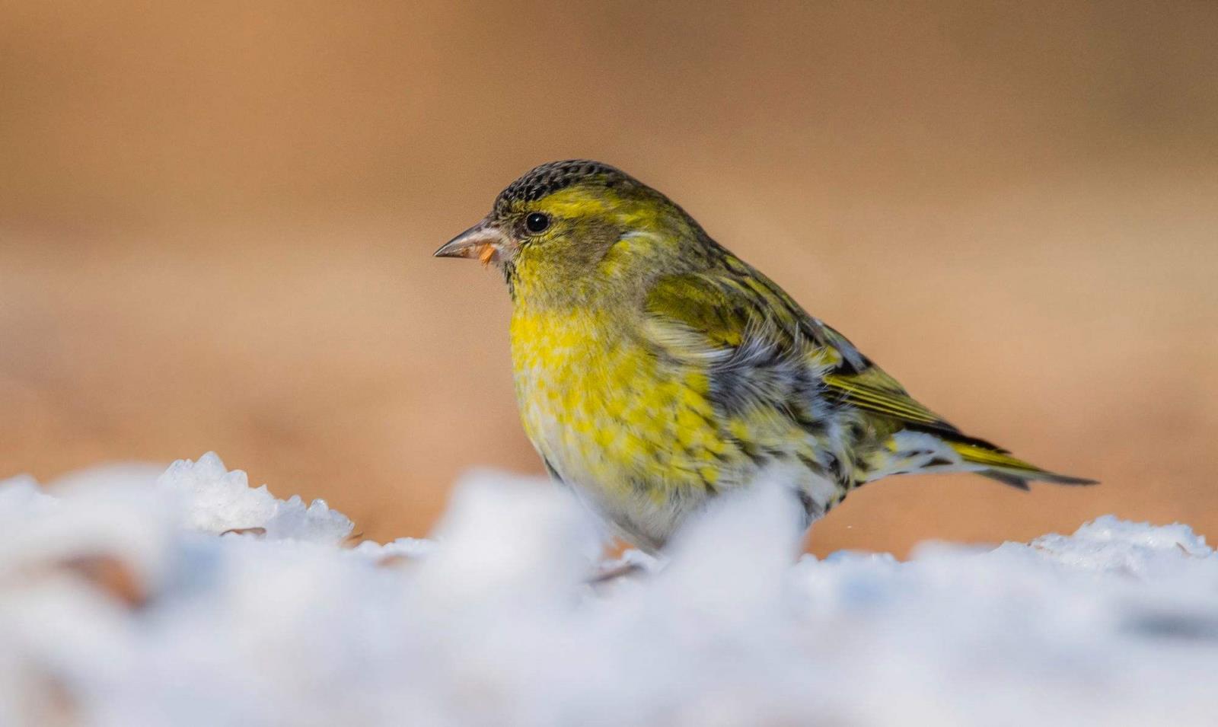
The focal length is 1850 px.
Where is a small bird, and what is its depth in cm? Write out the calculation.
Pixel: (688, 365)
Edges: (454, 237), (1093, 481)
Size in pixels = √((1093 - 454)² + (481 - 237)²) = 684 px
Real size ≈ 11.2 cm
Distance = focal length · real size / size in pixels = 1850 · 11.2 / 684 = 30.3 cm
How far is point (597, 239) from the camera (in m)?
0.313
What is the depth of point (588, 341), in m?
0.290
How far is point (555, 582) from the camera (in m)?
0.183
